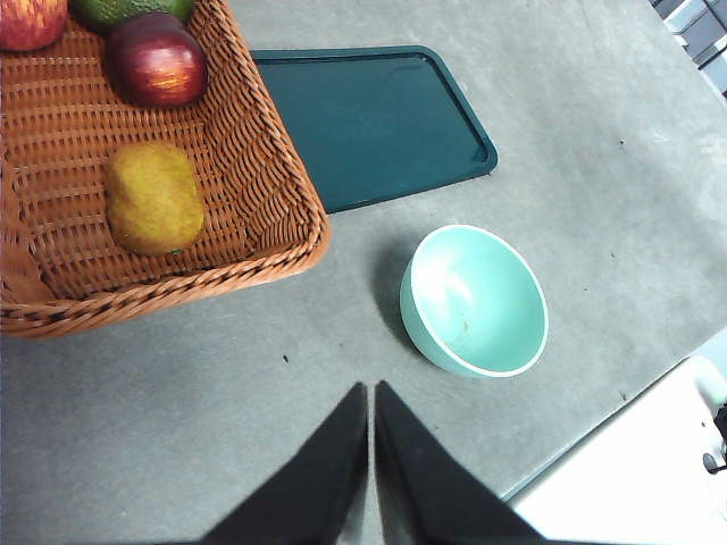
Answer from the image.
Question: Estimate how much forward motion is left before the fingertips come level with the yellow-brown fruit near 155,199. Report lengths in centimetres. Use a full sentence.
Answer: The yellow-brown fruit near 155,199 lies ahead of the gripper tips, along the gripper axis, by 18.6cm.

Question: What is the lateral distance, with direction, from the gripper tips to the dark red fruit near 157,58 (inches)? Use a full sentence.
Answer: The arm's lateral step to align the jaws with the dark red fruit near 157,58 is 5.5in left.

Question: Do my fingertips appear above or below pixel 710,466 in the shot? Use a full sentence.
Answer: In the shot, the fingertips are above pixel 710,466.

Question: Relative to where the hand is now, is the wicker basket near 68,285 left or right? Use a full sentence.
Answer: To grasp the wicker basket near 68,285, the jaws have to slide left.

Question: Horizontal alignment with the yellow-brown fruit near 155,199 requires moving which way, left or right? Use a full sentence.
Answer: To reach the yellow-brown fruit near 155,199, the hand has to go left.

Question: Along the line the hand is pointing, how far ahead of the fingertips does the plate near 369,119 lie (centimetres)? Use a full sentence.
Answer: The gripper's remaining advance to be level with the plate near 369,119 is 39.8cm.

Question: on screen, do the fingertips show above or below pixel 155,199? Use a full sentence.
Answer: The fingertips appear below pixel 155,199 in the photo.

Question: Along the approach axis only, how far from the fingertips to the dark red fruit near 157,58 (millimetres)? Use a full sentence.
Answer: The fingertips would come level with the dark red fruit near 157,58 after a forward move of 256mm.

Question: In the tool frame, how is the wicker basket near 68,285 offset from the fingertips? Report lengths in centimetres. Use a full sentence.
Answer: Using the gripper's own axes, the move from the fingertips to the wicker basket near 68,285 is 17.8cm left, 4.1cm down and 17.5cm forward.

